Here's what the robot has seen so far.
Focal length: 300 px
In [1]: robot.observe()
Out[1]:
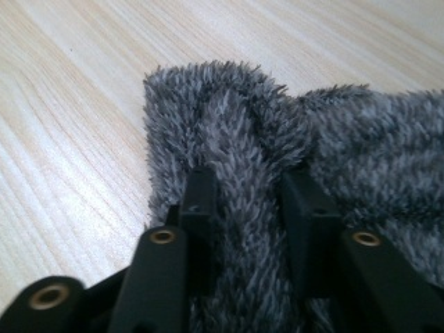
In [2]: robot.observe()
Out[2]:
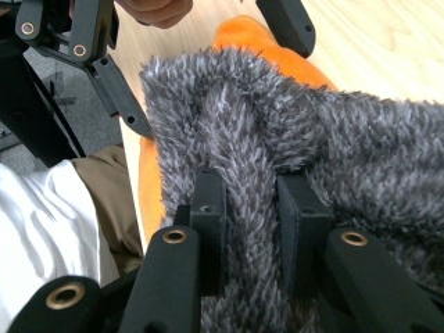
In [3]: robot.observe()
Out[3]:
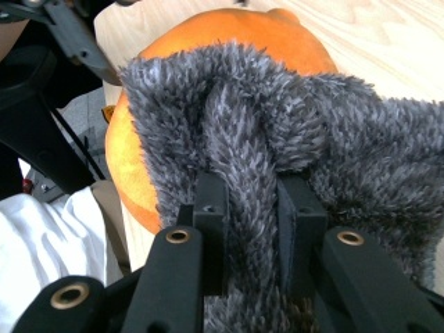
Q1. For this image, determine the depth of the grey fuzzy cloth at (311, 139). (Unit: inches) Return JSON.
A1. {"value_in": 3.3}

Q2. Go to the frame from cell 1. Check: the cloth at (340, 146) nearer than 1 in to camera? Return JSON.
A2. {"value": false}

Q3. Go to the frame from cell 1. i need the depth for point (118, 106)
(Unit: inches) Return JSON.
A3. {"value_in": 5.1}

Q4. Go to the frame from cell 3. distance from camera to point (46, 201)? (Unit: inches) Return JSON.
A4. {"value_in": 53.2}

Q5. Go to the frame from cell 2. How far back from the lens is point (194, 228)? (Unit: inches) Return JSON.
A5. {"value_in": 2.9}

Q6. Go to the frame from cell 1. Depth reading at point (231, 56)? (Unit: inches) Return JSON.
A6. {"value_in": 5.3}

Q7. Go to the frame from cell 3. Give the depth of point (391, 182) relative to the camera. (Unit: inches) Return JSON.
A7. {"value_in": 3.4}

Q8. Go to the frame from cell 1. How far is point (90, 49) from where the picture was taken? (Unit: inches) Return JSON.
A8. {"value_in": 5.4}

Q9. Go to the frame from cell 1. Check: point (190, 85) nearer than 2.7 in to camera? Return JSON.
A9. {"value": false}

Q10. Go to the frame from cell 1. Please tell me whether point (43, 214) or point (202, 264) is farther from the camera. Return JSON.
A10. {"value": "point (43, 214)"}

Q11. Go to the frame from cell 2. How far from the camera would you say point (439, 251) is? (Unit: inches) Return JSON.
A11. {"value_in": 3.4}

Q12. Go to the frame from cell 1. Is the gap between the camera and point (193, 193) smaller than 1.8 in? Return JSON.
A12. {"value": false}

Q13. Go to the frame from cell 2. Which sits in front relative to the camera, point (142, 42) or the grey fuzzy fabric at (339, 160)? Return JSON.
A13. {"value": "grey fuzzy fabric at (339, 160)"}

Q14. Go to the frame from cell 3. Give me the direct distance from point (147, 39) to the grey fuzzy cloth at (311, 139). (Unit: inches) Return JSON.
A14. {"value_in": 13.7}

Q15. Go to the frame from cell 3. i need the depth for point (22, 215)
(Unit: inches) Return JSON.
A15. {"value_in": 13.7}

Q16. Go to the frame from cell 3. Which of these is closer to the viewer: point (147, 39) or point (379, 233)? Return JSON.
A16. {"value": "point (379, 233)"}

